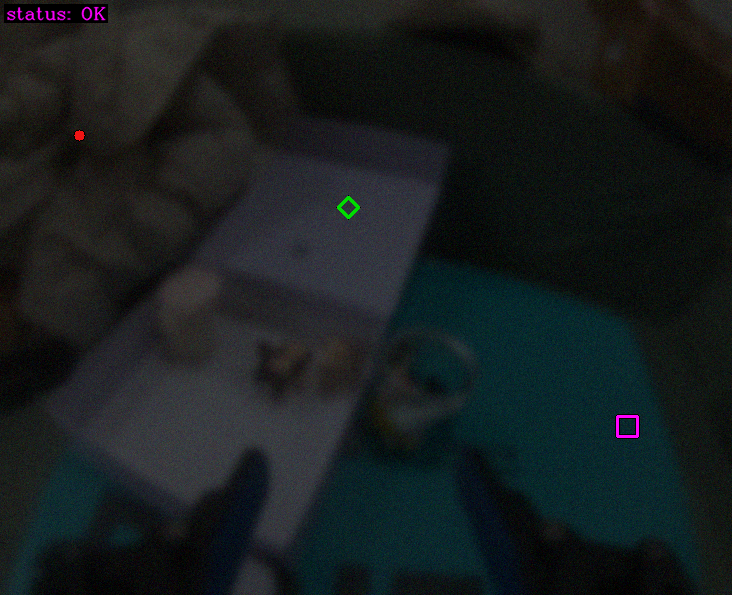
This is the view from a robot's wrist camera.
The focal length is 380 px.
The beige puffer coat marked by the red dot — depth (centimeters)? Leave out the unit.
28.7
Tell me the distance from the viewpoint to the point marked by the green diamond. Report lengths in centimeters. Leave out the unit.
42.7
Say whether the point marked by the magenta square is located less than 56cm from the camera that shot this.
yes
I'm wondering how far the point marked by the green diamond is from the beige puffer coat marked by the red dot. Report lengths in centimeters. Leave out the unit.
32.2
